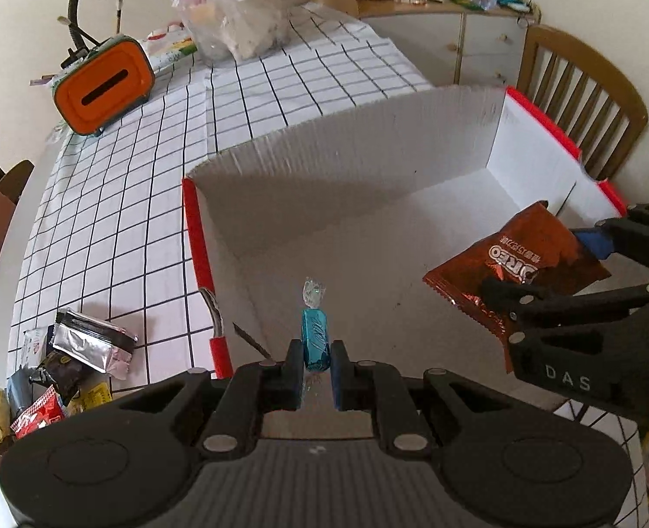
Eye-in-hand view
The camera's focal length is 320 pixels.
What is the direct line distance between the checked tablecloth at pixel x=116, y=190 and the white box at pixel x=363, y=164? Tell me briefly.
342mm or so.
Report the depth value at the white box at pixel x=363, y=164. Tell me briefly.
Around 249mm.
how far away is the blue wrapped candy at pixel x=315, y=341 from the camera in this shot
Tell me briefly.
It's about 142mm away.
